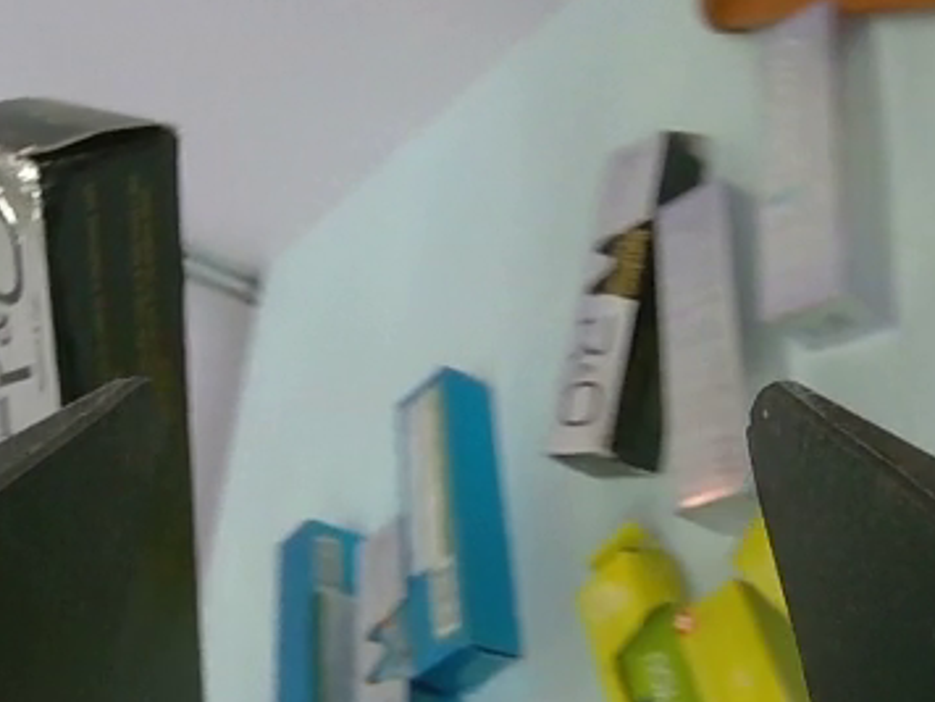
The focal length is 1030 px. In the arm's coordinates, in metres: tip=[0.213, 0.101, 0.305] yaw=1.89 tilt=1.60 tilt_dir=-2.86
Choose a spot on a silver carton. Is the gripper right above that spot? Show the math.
Silver carton: pixel (823, 182)
Where the gripper would land: right of the image
Error right in the image ≈ -0.056 m
Error up in the image ≈ 0.255 m
Image right, in the arm's axes = (cos(yaw), sin(yaw)) = (cos(1.89), sin(1.89)) = (-0.314, 0.949)
Image up, in the arm's axes = (-sin(yaw), cos(yaw)) = (-0.949, -0.314)
Move = error right × image right + error up × image up = -0.056 × (-0.314, 0.949) + 0.255 × (-0.949, -0.314) = (-0.224, -0.133) m
New position = tip + move = (0.213, 0.101) + (-0.224, -0.133) = (-0.011, -0.032) m
Distance to move = √((-0.224)² + (-0.133)²) = 0.261 m
Lined up (within 0.02 m)? 0.261 ≥ 0.02, so no
